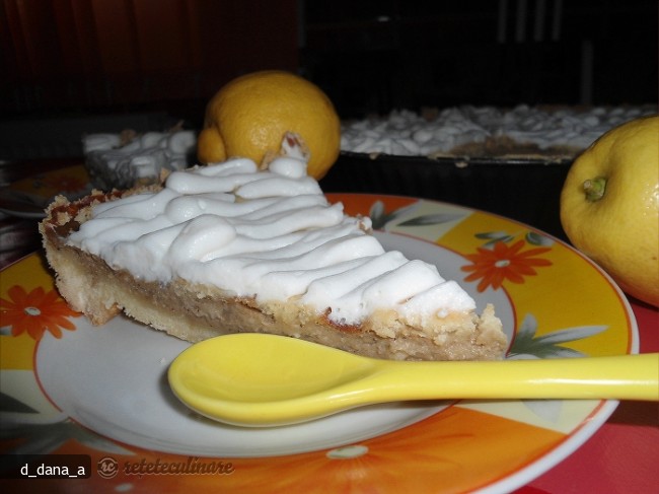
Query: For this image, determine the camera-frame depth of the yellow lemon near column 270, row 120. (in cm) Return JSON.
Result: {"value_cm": 44.0}
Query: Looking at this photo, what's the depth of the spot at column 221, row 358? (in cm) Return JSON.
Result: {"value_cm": 30.5}
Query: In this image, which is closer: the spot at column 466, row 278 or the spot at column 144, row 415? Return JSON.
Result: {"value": "spot at column 144, row 415"}
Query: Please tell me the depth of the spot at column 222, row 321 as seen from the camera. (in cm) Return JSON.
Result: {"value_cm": 34.5}
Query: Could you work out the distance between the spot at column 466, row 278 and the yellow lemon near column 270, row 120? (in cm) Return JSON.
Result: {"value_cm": 13.3}
